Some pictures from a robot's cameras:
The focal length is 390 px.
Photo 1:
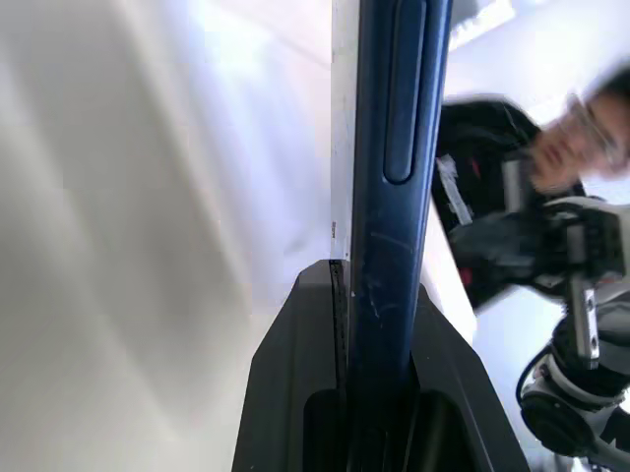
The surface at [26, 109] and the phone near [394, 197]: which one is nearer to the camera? phone near [394, 197]
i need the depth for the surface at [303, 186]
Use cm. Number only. 26.9
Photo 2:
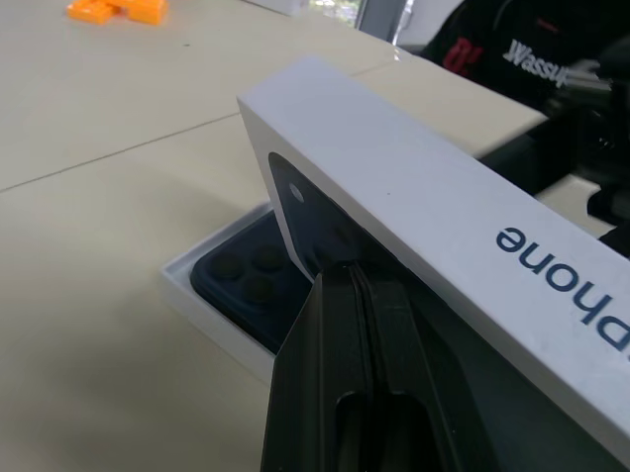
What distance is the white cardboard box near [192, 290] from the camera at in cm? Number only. 16.2
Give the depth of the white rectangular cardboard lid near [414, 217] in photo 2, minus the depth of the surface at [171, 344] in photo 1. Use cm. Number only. -7.0
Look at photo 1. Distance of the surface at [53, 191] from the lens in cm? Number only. 12.8
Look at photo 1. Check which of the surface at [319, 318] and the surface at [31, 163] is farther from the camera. surface at [31, 163]
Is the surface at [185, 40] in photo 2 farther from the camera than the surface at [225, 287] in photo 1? yes
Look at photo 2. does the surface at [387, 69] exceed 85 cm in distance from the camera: no
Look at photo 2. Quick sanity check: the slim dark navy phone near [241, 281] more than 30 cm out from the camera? no
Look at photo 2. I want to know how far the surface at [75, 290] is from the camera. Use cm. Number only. 16.0
